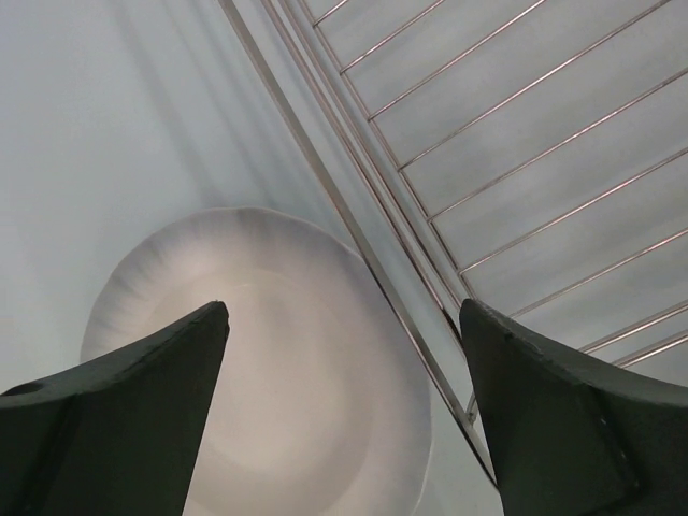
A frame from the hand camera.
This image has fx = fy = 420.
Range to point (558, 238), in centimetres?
Approximately 21.1 centimetres.

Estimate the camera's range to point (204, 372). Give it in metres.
Approximately 0.127 metres.

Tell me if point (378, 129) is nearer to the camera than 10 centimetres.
No.

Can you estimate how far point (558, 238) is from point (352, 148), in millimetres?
Approximately 119 millimetres.

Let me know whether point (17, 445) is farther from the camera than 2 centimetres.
Yes.

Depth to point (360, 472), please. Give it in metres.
Approximately 0.226 metres.

